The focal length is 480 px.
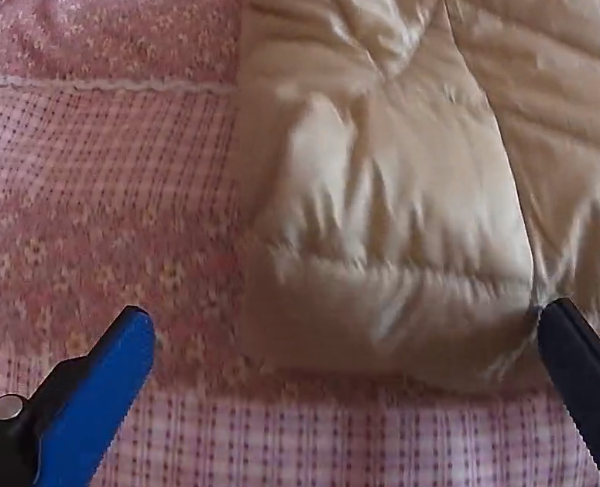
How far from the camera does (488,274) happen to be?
104 millimetres

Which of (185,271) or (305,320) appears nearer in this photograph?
(305,320)

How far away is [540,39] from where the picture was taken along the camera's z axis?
127 millimetres

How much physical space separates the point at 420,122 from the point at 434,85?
0.02m

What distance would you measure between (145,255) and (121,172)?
4.5 centimetres

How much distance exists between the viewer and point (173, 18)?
0.27m

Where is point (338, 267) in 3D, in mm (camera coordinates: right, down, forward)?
(8, 5, 104)

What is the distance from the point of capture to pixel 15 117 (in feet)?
0.76

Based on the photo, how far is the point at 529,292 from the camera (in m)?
0.10

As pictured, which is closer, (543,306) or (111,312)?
(543,306)

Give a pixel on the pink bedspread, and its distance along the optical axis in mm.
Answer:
(42, 71), 256 mm

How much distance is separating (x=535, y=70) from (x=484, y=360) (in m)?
0.09

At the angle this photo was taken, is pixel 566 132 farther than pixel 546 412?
No

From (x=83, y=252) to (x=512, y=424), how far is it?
186 mm

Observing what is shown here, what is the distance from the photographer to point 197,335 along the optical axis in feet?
0.58

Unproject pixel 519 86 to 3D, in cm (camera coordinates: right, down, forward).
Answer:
(6.3, -4.4, 12.0)

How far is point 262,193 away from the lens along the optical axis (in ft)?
0.35

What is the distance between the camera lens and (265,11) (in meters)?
0.15

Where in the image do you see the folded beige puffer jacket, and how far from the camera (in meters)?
[507,118], 0.115 meters
